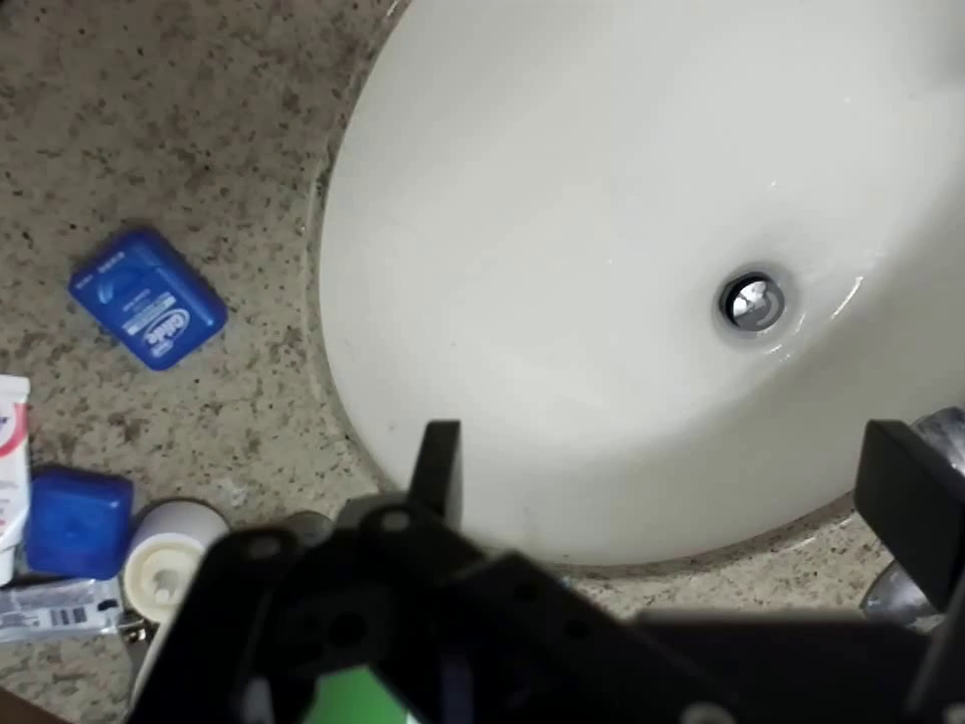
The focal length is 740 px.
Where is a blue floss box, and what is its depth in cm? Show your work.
Pixel: (140, 290)
Edge pixels: (112, 333), (187, 263)
Size in the image = sqrt((187 - 112)**2 + (333 - 263)**2) = 103 px
Actual size ~ 4.2 cm
Distance from the camera = focal length * actual size / size in the image = 740 * 4.2 / 103 = 30.2 cm
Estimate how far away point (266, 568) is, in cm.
10.2
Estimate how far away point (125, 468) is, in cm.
34.9
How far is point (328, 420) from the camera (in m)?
0.351
